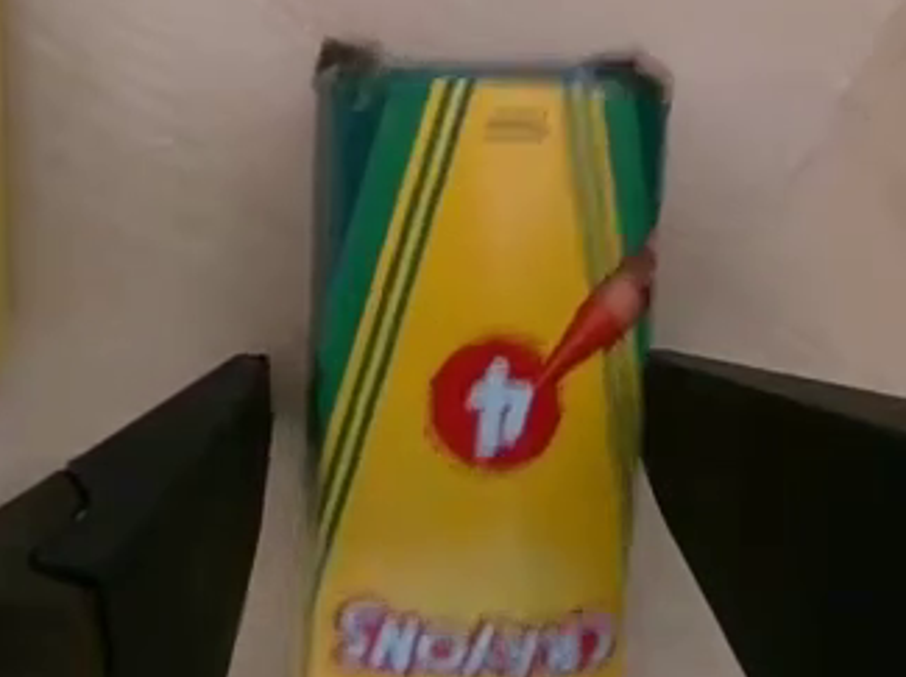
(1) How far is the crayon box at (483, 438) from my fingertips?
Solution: Approximately 1.7 centimetres.
